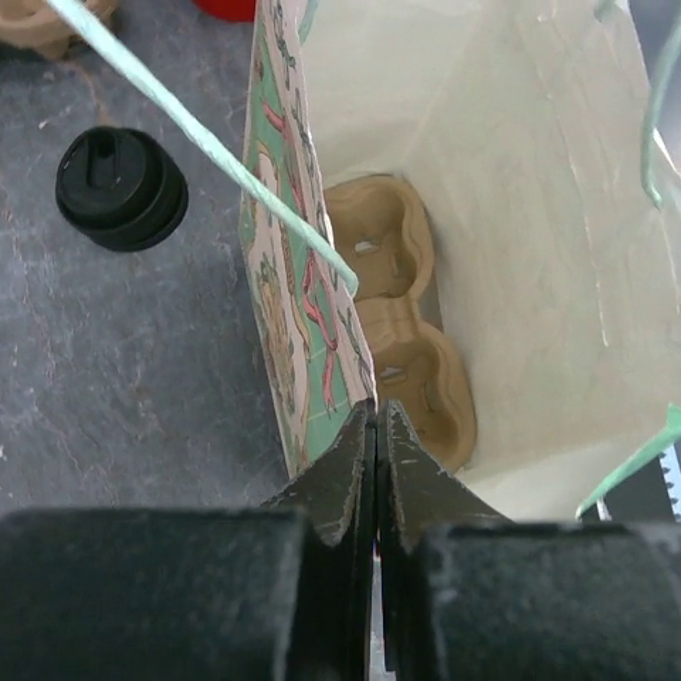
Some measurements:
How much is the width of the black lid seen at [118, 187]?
Around 0.093m, I'd say.
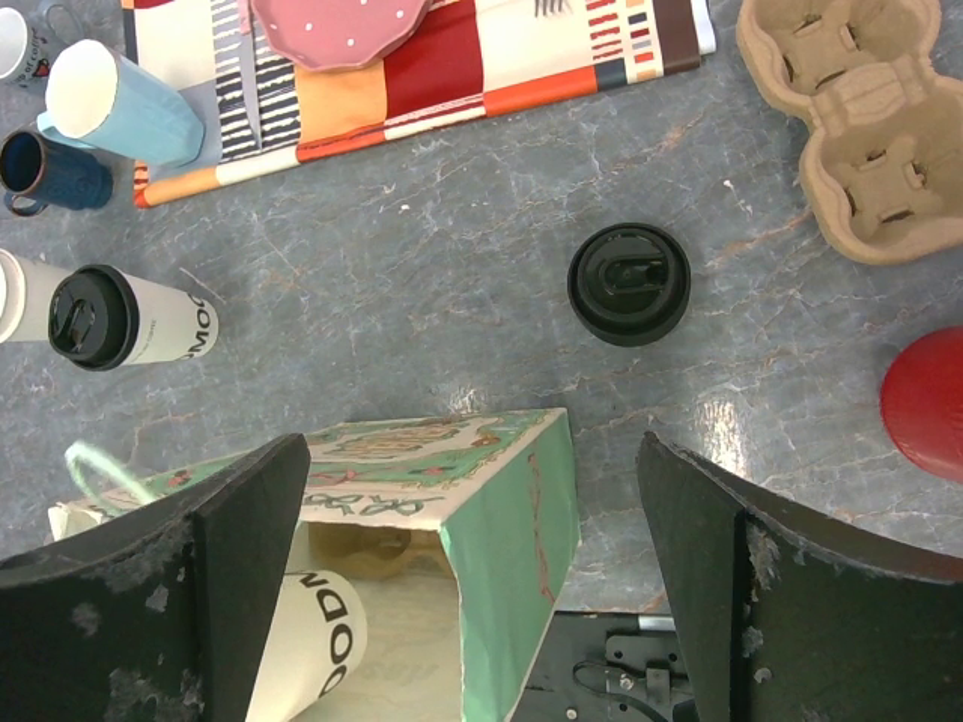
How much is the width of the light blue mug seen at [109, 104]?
Around 0.077m, I'd say.
